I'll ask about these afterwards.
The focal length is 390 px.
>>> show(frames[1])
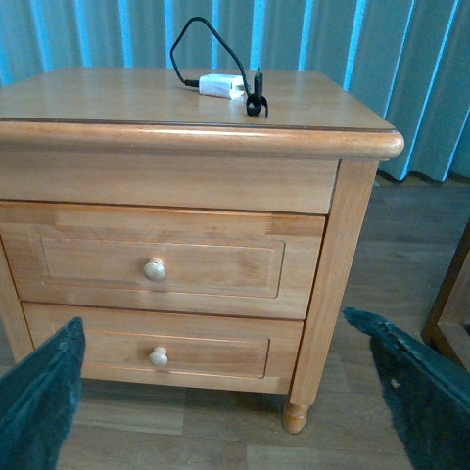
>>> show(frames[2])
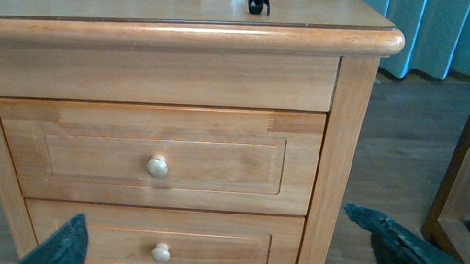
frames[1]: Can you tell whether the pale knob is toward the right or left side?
left

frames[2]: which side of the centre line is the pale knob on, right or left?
left

